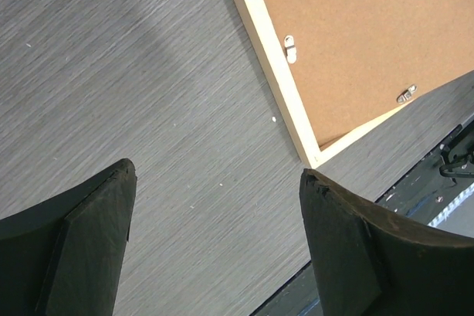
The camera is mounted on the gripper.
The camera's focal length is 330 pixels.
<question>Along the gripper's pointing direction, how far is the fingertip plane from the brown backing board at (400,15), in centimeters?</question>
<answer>That'd be 21.2 centimeters.</answer>
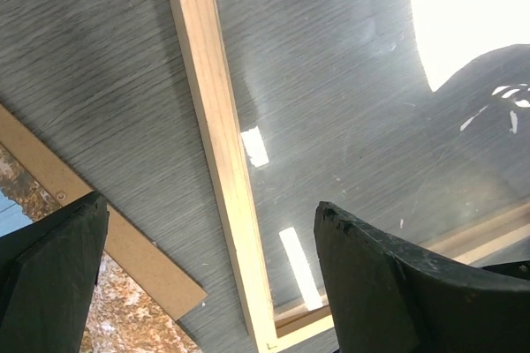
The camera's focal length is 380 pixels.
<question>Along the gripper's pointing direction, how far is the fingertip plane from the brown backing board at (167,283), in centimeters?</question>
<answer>That'd be 1.1 centimeters.</answer>
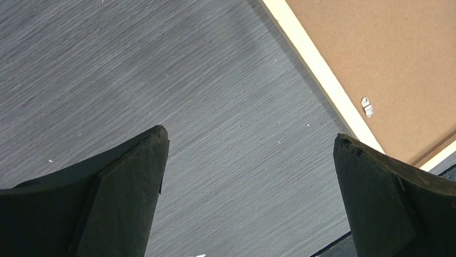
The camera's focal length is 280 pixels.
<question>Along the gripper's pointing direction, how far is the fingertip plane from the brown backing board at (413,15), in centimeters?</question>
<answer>That'd be 15.3 centimeters.</answer>
